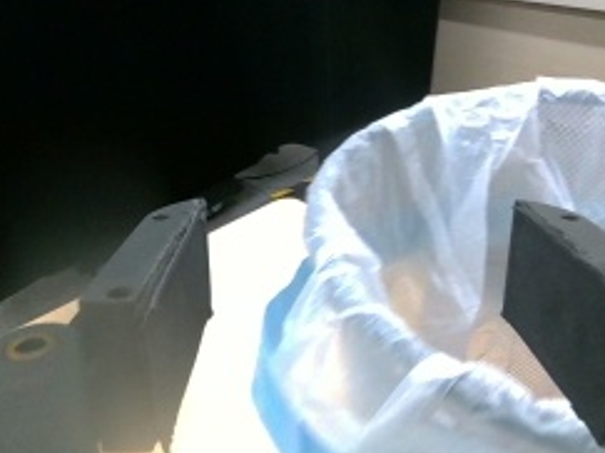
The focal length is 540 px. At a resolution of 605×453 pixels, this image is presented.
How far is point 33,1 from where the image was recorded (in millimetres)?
1092

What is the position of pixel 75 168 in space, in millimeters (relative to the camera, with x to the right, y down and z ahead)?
(-548, -142, 1306)

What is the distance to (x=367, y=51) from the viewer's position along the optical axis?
155.7 cm

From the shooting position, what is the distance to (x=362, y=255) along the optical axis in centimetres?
19.6

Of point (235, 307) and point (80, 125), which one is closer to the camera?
point (235, 307)

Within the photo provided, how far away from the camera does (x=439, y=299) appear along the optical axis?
31.3 centimetres

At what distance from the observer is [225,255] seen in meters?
0.644

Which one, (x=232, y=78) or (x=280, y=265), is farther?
(x=232, y=78)

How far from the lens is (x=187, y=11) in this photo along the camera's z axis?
1.369 metres

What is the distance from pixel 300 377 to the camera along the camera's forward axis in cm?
16.3

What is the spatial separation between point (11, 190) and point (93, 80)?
31.1 centimetres

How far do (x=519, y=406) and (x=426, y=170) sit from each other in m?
0.178

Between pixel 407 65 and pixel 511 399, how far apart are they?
1492mm

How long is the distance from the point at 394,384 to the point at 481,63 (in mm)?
1698

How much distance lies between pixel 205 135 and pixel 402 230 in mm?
1325

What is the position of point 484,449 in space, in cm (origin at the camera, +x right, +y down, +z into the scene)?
(4.6, 5.7, 13.9)

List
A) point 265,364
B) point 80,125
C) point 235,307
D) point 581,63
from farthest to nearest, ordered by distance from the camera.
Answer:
point 581,63 → point 80,125 → point 235,307 → point 265,364

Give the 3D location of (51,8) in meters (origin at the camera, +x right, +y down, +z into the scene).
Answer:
(-0.530, -0.460, 1.122)

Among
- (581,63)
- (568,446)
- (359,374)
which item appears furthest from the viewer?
(581,63)

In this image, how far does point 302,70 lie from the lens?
1.695 metres

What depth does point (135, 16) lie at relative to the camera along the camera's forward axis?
1.270m

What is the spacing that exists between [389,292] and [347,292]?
0.153m
